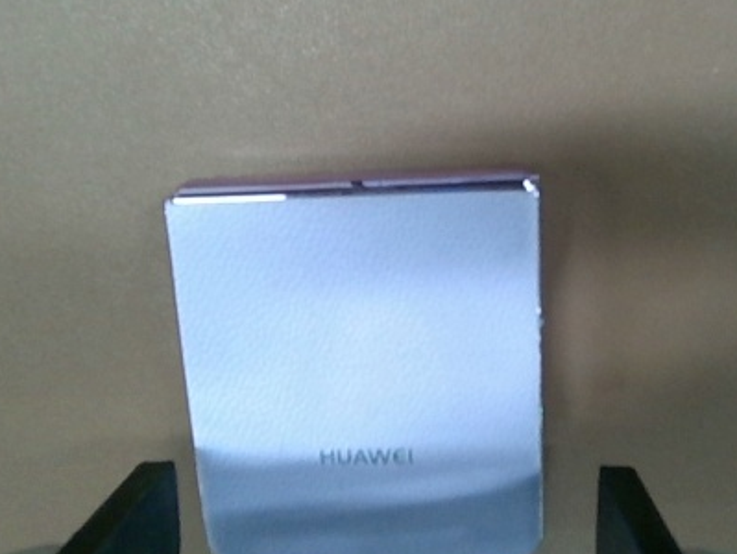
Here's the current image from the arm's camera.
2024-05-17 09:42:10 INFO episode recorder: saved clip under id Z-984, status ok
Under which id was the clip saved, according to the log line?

Z-984

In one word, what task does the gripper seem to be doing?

Grasping

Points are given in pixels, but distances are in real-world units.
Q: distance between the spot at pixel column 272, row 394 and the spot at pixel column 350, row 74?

roughly 6.8cm

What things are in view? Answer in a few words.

Huawei device, gripper tips, brown surface

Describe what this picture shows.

A pale, squarish device with a textured surface and a brand name printed on it lies on a plain brownish surface, with two dark gripper tips at the bottom corners.

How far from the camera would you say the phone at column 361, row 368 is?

Roughly 14.4cm.

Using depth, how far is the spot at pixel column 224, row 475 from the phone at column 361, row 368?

I'd say 3.8cm.

